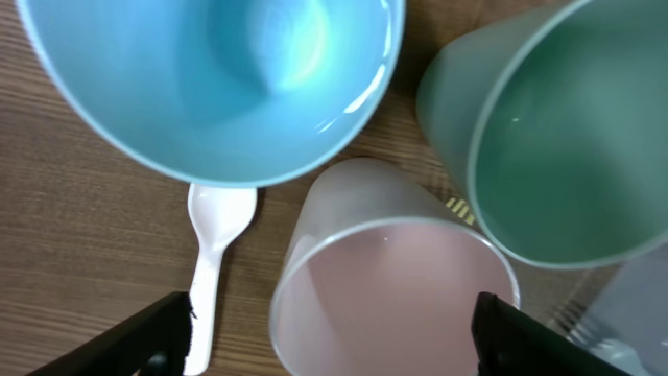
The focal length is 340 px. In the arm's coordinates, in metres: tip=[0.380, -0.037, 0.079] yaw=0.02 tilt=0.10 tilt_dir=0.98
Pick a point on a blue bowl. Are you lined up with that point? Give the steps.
Blue bowl: pixel (214, 73)
Where the gripper would land: (323, 190)
Gap right in the image ≈ -0.046 m
Gap up in the image ≈ 0.059 m
Image right, in the arm's axes = (cos(yaw), sin(yaw)) = (cos(0.02), sin(0.02)) = (1.000, 0.020)
Image up, in the arm's axes = (-sin(yaw), cos(yaw)) = (-0.020, 1.000)
Move = gap right × image right + gap up × image up = -0.046 × (1.000, 0.020) + 0.059 × (-0.020, 1.000) = (-0.047, 0.058) m
Target = tip + move = (0.380, -0.037) + (-0.047, 0.058) = (0.333, 0.021) m
Length of the move = √((-0.047)² + 0.058²) = 0.075 m
Lined up (within 0.02 m)? 0.075 ≥ 0.02, so no
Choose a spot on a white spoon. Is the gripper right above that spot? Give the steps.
White spoon: pixel (214, 251)
Where the gripper would land: (323, 190)
Gap right in the image ≈ -0.058 m
Gap up in the image ≈ -0.031 m
Image right, in the arm's axes = (cos(yaw), sin(yaw)) = (cos(0.02), sin(0.02)) = (1.000, 0.020)
Image up, in the arm's axes = (-sin(yaw), cos(yaw)) = (-0.020, 1.000)
Move = gap right × image right + gap up × image up = -0.058 × (1.000, 0.020) + (-0.031) × (-0.020, 1.000) = (-0.057, -0.032) m
Target = tip + move = (0.380, -0.037) + (-0.057, -0.032) = (0.323, -0.069) m
Length of the move = √((-0.057)² + (-0.032)²) = 0.065 m
Lined up (within 0.02 m)? 0.065 ≥ 0.02, so no
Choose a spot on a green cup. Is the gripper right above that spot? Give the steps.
Green cup: pixel (553, 137)
Where the gripper would land: (323, 190)
Gap right in the image ≈ 0.097 m
Gap up in the image ≈ 0.035 m
Image right, in the arm's axes = (cos(yaw), sin(yaw)) = (cos(0.02), sin(0.02)) = (1.000, 0.020)
Image up, in the arm's axes = (-sin(yaw), cos(yaw)) = (-0.020, 1.000)
Move = gap right × image right + gap up × image up = 0.097 × (1.000, 0.020) + 0.035 × (-0.020, 1.000) = (0.096, 0.037) m
Target = tip + move = (0.380, -0.037) + (0.096, 0.037) = (0.476, 0.000) m
Length of the move = √(0.096² + 0.037²) = 0.103 m
Lined up (within 0.02 m)? 0.103 ≥ 0.02, so no
